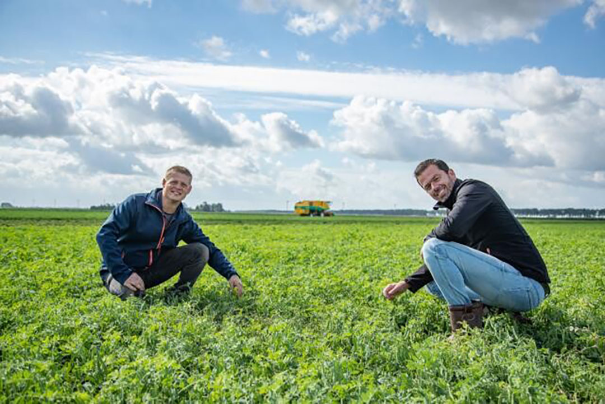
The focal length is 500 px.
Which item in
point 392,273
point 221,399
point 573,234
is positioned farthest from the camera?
point 573,234

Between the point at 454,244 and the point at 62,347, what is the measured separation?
394cm

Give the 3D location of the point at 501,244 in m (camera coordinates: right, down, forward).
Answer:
(2.11, 0.45, 5.34)

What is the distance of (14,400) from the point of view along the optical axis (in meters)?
3.55

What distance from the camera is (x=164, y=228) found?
704 centimetres

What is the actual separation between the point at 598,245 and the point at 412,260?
11.5m

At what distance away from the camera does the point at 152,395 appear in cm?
378

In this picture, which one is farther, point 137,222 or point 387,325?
point 137,222

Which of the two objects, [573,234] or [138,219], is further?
[573,234]

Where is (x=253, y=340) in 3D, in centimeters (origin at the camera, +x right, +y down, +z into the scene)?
(-47, 132, 478)

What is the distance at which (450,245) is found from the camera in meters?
5.25

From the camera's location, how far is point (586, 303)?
6.53 m

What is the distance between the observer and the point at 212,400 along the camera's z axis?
3619 millimetres

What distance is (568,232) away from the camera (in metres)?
33.6

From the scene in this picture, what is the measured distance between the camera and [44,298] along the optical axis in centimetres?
722

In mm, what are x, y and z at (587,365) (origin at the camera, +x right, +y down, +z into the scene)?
(2558, 1466, 4504)

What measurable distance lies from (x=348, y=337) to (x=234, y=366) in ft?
4.63

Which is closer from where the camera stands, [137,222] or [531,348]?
[531,348]

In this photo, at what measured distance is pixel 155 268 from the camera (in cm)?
729

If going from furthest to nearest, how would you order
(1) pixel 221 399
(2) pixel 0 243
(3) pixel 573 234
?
(3) pixel 573 234 → (2) pixel 0 243 → (1) pixel 221 399

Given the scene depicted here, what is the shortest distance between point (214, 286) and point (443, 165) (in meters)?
4.25

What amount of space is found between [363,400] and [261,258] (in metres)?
8.97

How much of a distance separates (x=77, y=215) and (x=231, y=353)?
6238cm
